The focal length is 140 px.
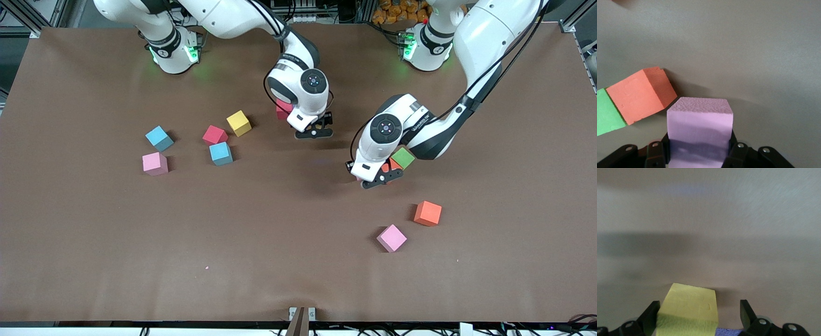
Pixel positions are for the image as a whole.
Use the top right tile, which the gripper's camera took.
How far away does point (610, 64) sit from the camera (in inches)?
9.27

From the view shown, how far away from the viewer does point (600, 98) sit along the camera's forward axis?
7.23 inches

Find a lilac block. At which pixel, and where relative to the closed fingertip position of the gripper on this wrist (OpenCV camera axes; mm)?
(700, 129), offset (2, -24, -46)

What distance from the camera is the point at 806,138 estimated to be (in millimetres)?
235

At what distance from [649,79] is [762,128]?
0.655 feet

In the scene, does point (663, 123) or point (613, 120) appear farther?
point (663, 123)

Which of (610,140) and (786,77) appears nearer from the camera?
(786,77)

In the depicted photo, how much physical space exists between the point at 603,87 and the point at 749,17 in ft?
0.912

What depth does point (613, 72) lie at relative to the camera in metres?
0.238

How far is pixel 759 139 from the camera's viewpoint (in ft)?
0.796

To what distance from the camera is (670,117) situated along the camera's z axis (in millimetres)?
116

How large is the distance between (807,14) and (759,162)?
21.1 centimetres

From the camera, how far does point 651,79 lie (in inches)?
7.12

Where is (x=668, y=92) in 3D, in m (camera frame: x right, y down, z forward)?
(-0.065, 0.010, 0.211)

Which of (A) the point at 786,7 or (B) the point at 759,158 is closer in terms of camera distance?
(B) the point at 759,158

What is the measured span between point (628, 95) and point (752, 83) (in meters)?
0.183

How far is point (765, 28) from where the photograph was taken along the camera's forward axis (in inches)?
7.93

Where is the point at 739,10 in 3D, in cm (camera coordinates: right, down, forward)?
(4.4, -11.1, 19.9)
